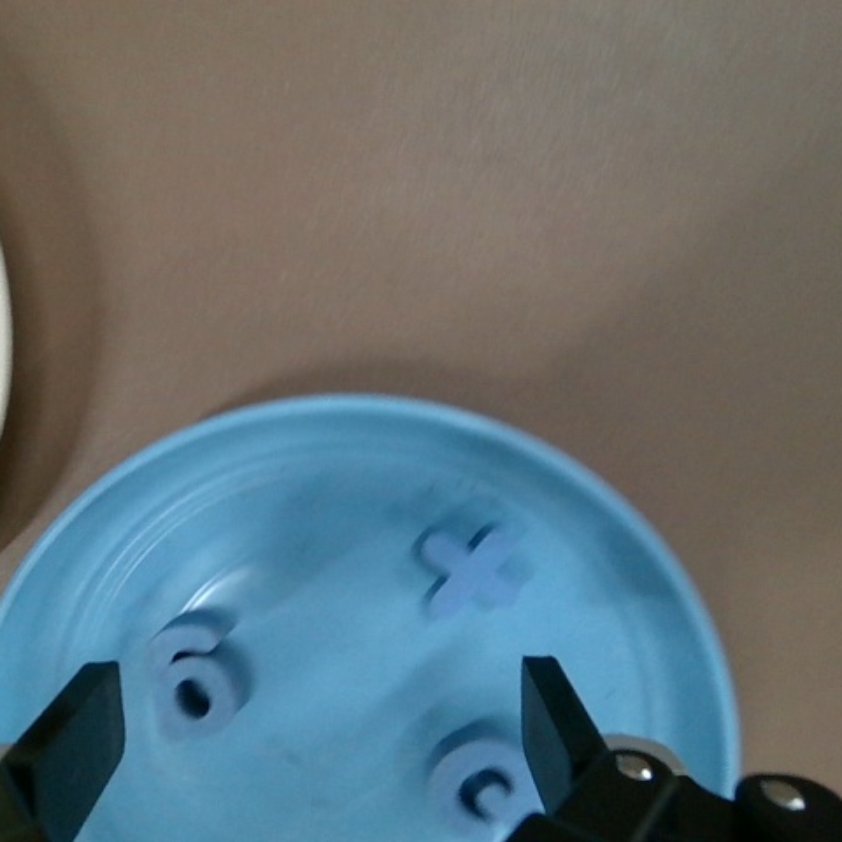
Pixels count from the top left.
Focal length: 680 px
Q1. How far in front of the tool tip does the blue plate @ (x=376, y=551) sit along the gripper's pointing direction, ignoring sideways offset in inches?
A1. I'd say 1.2 inches.

Q2. Would you say the blue plate is left or right of the gripper?
A2. My answer: right.

Q3. Give the up/down error between the gripper's forward axis and the blue plate, measured in the wrist camera view. Give it in inches.
A3. Around 0.8 inches up, I think.

